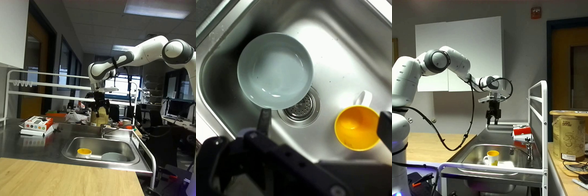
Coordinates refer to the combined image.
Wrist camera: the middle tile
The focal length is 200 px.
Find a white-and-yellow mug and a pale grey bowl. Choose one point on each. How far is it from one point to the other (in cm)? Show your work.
White-and-yellow mug: pixel (357, 128), depth ≈ 50.5 cm
Pale grey bowl: pixel (275, 70), depth ≈ 52.2 cm
Gap across the image ≈ 25.5 cm
Depth gap = 52.2 - 50.5 = 1.7 cm
Distance = √(gap across the image² + depth gap²) = √(25.5² + 1.7²) = 25.6 cm
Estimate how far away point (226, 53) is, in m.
0.441
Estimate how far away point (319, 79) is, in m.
0.515
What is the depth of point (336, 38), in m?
0.493
